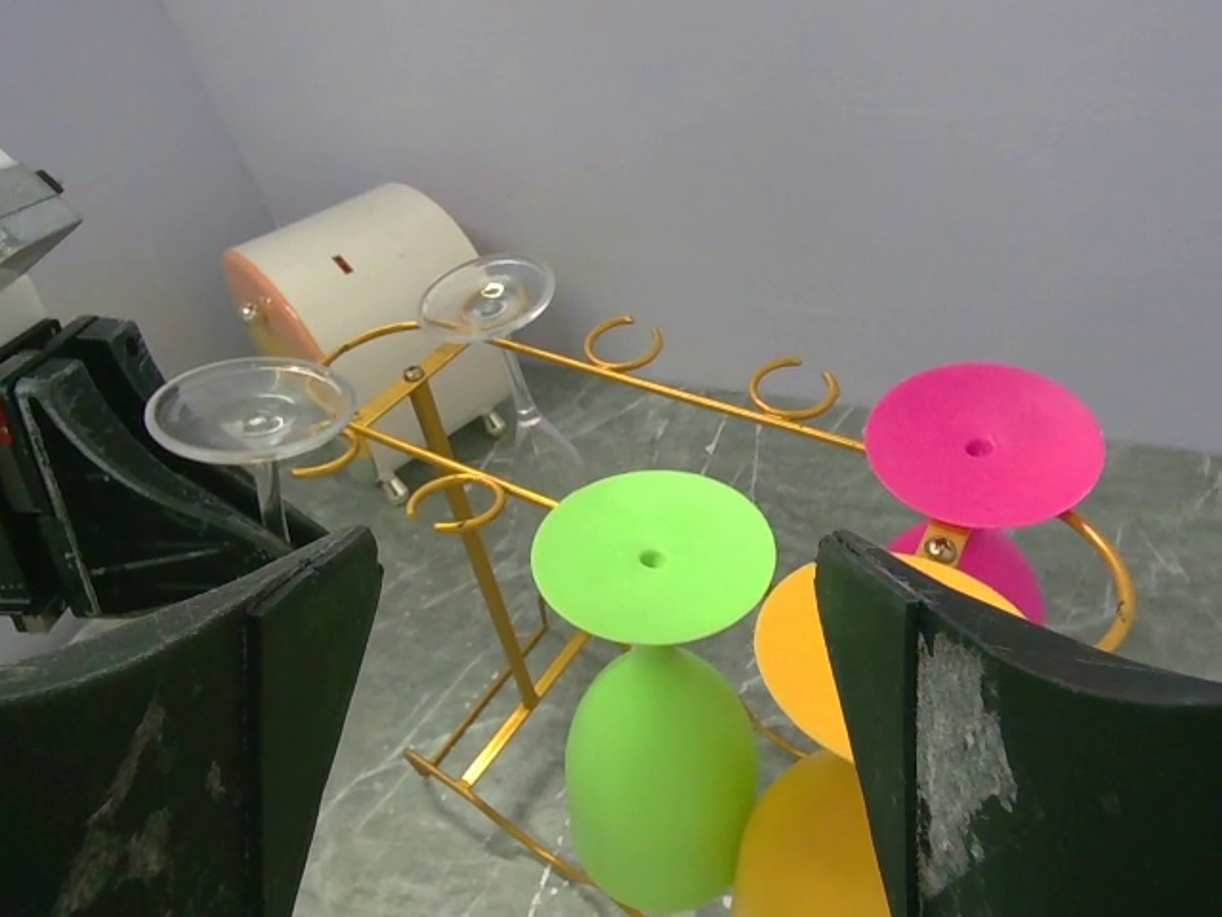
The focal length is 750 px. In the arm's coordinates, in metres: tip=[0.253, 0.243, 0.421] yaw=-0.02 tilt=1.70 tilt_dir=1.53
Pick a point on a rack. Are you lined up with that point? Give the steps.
Rack: at (944, 543)
Going straight down, the gripper lands at: (691, 858)
Offset right in the picture ≈ 0.093 m
Offset up in the picture ≈ 0.058 m
Picture right, in the arm's axes = (cos(yaw), sin(yaw)) = (cos(-0.02), sin(-0.02)) = (1.000, -0.020)
Picture up, in the arm's axes = (-sin(yaw), cos(yaw)) = (0.020, 1.000)
Move = offset right * picture right + offset up * picture up = 0.093 * (1.000, -0.020) + 0.058 * (0.020, 1.000) = (0.094, 0.056) m
Goal = tip + move = (0.253, 0.243) + (0.094, 0.056) = (0.347, 0.299) m
Distance to move = sqrt(0.094^2 + 0.056^2) = 0.109 m
Lined up (within 0.02 m)? 0.109 >= 0.02, so no
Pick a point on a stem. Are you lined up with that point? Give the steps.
Stem: at (264, 472)
Going straight down, the gripper lands at: (691, 858)
Offset right in the picture ≈ -0.146 m
Offset up in the picture ≈ 0.104 m
Picture right, in the arm's axes = (cos(yaw), sin(yaw)) = (cos(-0.02), sin(-0.02)) = (1.000, -0.020)
Picture up, in the arm's axes = (-sin(yaw), cos(yaw)) = (0.020, 1.000)
Move = offset right * picture right + offset up * picture up = -0.146 * (1.000, -0.020) + 0.104 * (0.020, 1.000) = (-0.144, 0.107) m
Goal = tip + move = (0.253, 0.243) + (-0.144, 0.107) = (0.109, 0.350) m
Distance to move = sqrt((-0.144)^2 + 0.107^2) = 0.179 m
Lined up (within 0.02 m)? 0.179 >= 0.02, so no
